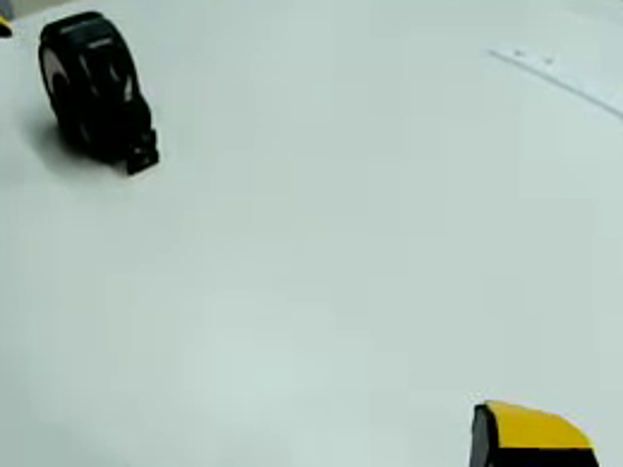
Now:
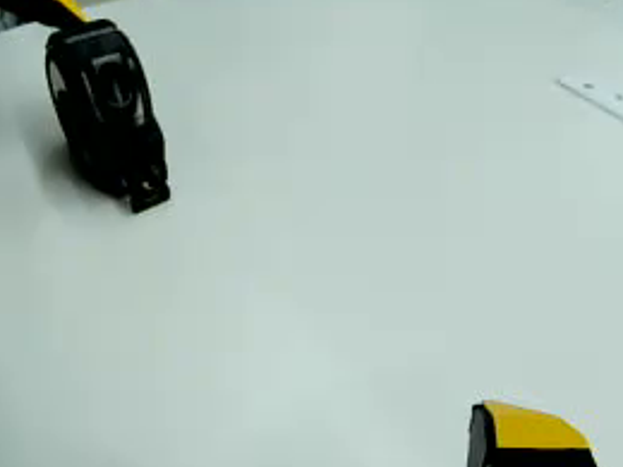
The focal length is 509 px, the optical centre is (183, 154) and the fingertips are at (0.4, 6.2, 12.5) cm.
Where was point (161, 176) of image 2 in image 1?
[151, 141]
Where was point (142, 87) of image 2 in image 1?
[130, 67]
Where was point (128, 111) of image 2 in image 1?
[119, 88]
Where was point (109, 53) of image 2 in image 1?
[101, 38]
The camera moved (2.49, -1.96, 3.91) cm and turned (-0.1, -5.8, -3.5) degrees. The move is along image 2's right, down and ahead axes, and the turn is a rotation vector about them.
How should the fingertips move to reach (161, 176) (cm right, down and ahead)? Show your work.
Match in image 1: (151, 141)
Lens distortion: small
Corrected for the turn = (151, 141) rotated by (0.1, 5.8, 3.5) degrees = (203, 140)
Parallax in x = 203 - 161 = 42 px
Pixels from centre = 203 - 183 = 20 px
Depth = (focal length · move right - pixels from centre · move ahead) / parallax = (509 · 2.49 - 20 · 3.91) / 42 = (1267.41 - 78.2) / 42 = 1189.21 / 42 = 28.3 cm
Right of the camera = (x - centre x) · depth / focal length = (161 - 183) · 28.3 / 509 = -1.2 cm
Down from the camera = (y - centre y) · depth / focal length = (176 - 154) · 28.3 / 509 = 1.2 cm
Offset = (right, down, depth) - fingertips = (-1.2, 1.2, 28.3) - (0.4, 6.2, 12.5) = (-1.6, -5.0, 15.8) cm
Between the fingers? no
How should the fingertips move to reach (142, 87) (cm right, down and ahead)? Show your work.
Match in image 1: (130, 67)
Lens distortion: small
Corrected for the turn = (130, 67) rotated by (0.1, 5.8, 3.5) degrees = (187, 65)
Parallax in x = 187 - 142 = 45 px
Pixels from centre = 187 - 183 = 4 px
Depth = (focal length · move right - pixels from centre · move ahead) / parallax = (509 · 2.49 - 4 · 3.91) / 45 = (1267.41 - 15.64) / 45 = 1251.77 / 45 = 27.8 cm
Right of the camera = (x - centre x) · depth / focal length = (142 - 183) · 27.8 / 509 = -2.2 cm
Down from the camera = (y - centre y) · depth / focal length = (87 - 154) · 27.8 / 509 = -3.7 cm
Offset = (right, down, depth) - fingertips = (-2.2, -3.7, 27.8) - (0.4, 6.2, 12.5) = (-2.6, -9.9, 15.3) cm
Between the fingers? no
